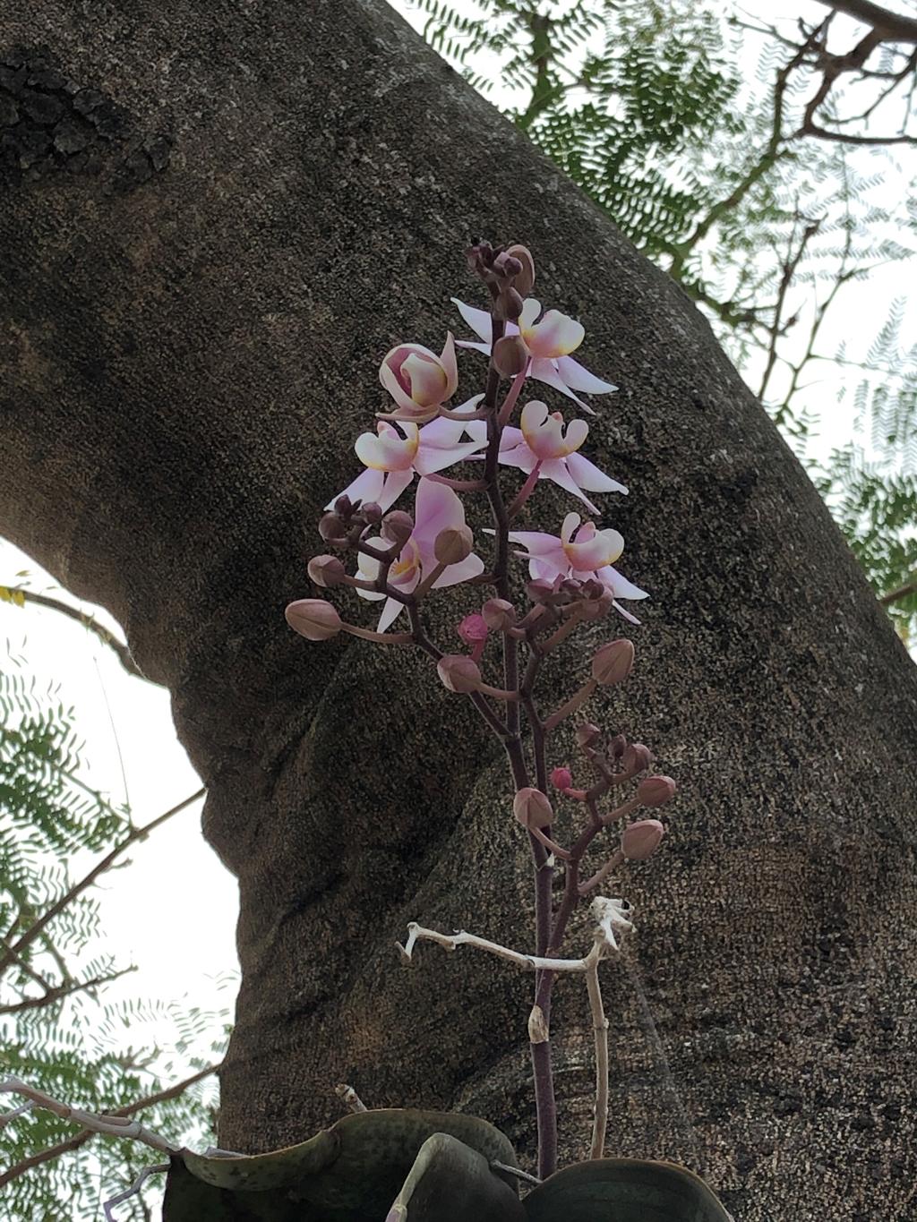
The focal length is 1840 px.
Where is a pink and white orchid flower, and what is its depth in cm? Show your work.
Pixel: (542, 347)
Endpoints: (452, 297), (616, 388)
Apparent size = √((616 - 452)² + (388 - 297)²) = 188 px
True size ≈ 5.9 cm
Depth = focal length × true size / apparent size = 1840 × 5.9 / 188 = 57.7 cm
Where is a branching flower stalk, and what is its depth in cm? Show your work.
Pixel: (535, 631)
Endpoints: (469, 257), (595, 1151)
Apparent size = √((595 - 469)² + (1151 - 257)²) = 903 px
True size ≈ 27.4 cm
Depth = focal length × true size / apparent size = 1840 × 27.4 / 903 = 55.8 cm
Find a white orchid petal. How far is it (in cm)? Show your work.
Pixel: (444, 457)
Endpoints: (415, 467), (479, 445)
Apparent size = √((479 - 415)² + (467 - 445)²) = 68 px
True size ≈ 2.1 cm
Depth = focal length × true size / apparent size = 1840 × 2.1 / 68 = 56.8 cm
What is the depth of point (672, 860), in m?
0.73
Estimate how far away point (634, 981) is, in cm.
70.6
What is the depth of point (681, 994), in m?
0.70
